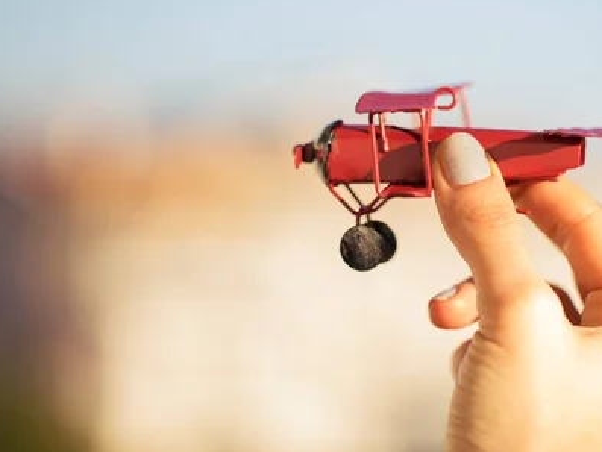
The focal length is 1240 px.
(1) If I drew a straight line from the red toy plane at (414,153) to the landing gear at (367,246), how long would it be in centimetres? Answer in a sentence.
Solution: It comes to 3.3 centimetres.
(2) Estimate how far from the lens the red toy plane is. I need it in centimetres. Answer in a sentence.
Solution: The red toy plane sits about 39.2 centimetres away.
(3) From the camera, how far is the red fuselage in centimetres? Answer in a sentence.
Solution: The camera is 39.2 centimetres from the red fuselage.
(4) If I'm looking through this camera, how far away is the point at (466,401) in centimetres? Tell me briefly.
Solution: Looks like 37.2 centimetres.
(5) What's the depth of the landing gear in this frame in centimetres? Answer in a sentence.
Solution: It's roughly 39.2 centimetres from the lens.
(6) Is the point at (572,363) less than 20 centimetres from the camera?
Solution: No
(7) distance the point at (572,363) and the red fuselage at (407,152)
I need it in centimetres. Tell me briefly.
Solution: Roughly 8.4 centimetres.
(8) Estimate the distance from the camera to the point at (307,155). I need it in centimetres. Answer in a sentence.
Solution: The point at (307,155) sits about 40.2 centimetres away.
